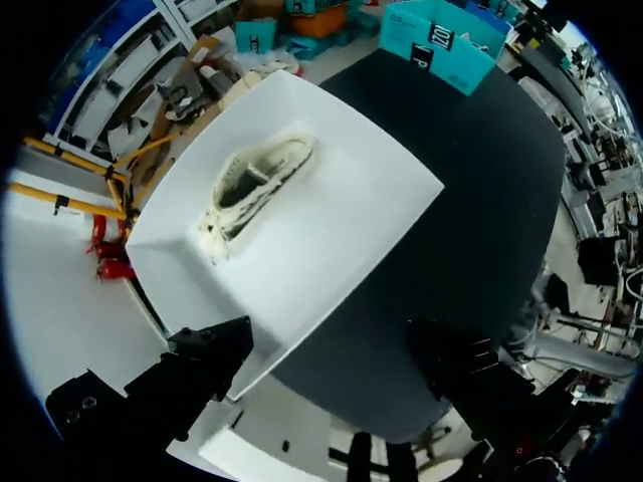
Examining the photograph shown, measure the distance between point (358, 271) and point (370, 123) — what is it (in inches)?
8.91

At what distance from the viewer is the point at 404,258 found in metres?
0.352

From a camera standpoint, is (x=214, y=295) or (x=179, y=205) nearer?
(x=179, y=205)

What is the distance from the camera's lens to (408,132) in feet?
1.208

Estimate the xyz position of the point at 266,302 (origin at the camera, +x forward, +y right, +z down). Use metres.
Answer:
(0.340, -0.104, 0.094)

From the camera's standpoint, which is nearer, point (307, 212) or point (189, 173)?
point (189, 173)

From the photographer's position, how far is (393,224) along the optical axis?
347 millimetres

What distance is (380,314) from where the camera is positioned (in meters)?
0.346

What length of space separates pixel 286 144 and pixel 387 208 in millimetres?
204

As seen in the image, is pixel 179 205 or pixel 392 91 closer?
pixel 179 205

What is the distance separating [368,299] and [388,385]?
0.605 ft

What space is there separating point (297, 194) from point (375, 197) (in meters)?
0.132

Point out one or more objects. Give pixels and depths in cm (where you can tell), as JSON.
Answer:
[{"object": "white box", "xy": [342, 231], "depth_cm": 35.0}, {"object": "shoe", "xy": [256, 185]}]

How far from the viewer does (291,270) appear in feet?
1.134

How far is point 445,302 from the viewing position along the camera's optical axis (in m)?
0.346

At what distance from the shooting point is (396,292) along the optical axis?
0.348 m

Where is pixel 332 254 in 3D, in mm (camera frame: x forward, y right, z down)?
(348, 6, 12)

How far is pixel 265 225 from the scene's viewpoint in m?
0.350
